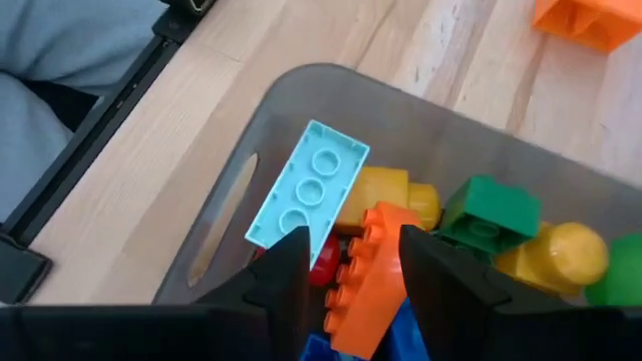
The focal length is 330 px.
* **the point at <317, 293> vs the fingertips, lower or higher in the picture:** Lower.
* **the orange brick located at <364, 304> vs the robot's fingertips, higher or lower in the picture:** Lower.
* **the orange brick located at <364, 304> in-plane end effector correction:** Right 0.7 cm, down 3.8 cm.
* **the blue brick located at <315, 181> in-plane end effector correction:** Left 1.4 cm, up 0.4 cm.
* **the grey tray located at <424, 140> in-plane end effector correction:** Right 3.4 cm, up 2.3 cm.
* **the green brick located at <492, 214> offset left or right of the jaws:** Right 6.2 cm.
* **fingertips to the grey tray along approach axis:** 4.4 cm.
